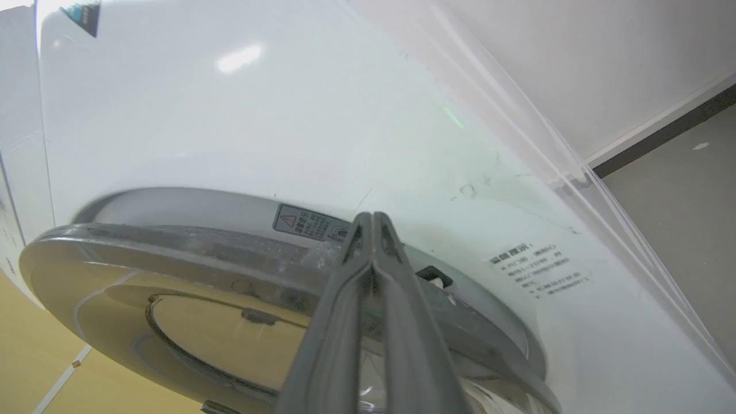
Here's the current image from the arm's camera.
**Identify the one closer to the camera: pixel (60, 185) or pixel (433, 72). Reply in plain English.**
Pixel (433, 72), I think.

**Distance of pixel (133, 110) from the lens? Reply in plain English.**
It's 4.9 inches away.

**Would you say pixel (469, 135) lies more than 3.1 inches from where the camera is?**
Yes.

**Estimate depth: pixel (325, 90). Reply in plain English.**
I'd estimate 4.0 inches.

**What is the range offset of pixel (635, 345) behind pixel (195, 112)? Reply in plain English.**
About 2.5 inches.

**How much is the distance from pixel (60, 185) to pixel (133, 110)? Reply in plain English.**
Roughly 4.3 inches in a straight line.

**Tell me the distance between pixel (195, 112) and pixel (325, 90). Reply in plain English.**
Estimated: 2.4 inches.

